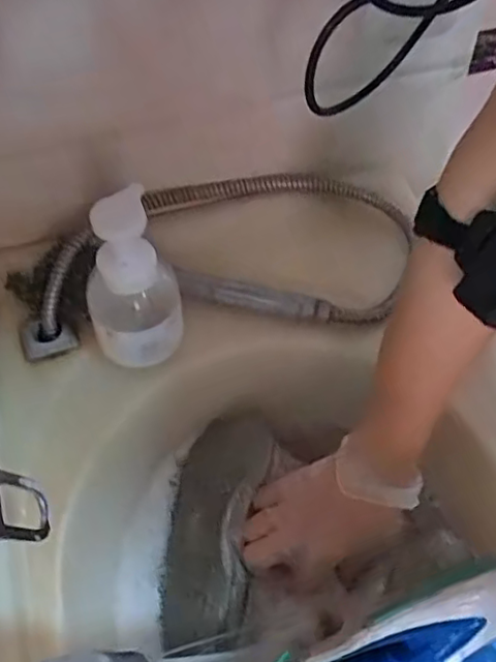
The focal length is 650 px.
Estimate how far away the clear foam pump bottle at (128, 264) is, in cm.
48.2
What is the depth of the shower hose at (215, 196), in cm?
58.7
